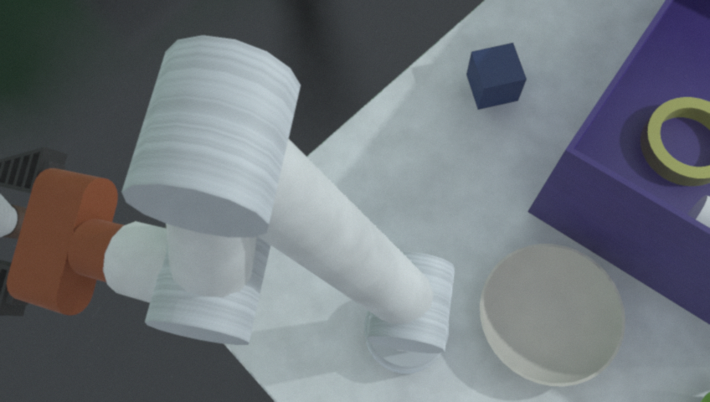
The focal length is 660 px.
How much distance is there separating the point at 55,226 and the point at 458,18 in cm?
146.8

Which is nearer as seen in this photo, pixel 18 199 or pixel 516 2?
pixel 516 2

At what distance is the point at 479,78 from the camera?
77.7 cm

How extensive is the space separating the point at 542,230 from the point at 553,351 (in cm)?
13.7

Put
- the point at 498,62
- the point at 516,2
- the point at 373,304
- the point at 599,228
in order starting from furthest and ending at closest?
1. the point at 516,2
2. the point at 498,62
3. the point at 599,228
4. the point at 373,304

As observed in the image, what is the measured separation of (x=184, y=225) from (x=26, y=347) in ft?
4.53

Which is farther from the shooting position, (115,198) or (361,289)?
(115,198)

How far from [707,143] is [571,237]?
0.21 m

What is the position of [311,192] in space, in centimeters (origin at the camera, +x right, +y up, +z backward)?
(-2.3, 0.5, -35.2)

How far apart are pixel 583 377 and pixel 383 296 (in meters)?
0.30

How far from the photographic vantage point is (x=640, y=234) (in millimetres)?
649

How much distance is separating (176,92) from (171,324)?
171 mm

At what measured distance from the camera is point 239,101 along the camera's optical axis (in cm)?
29.1

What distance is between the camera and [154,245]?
1.425 feet

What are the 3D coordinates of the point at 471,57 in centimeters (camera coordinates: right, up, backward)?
(13.9, 17.1, -79.0)

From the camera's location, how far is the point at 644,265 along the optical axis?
2.283ft

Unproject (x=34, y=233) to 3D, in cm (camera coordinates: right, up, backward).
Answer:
(-23.5, -2.4, -48.5)

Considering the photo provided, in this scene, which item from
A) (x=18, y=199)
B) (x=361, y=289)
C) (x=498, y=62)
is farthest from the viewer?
(x=18, y=199)

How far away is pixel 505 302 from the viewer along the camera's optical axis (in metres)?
0.72

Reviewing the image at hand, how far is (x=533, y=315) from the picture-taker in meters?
0.72

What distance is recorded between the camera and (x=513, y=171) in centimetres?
78.6

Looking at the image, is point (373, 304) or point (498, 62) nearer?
point (373, 304)

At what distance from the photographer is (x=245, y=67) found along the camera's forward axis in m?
0.30
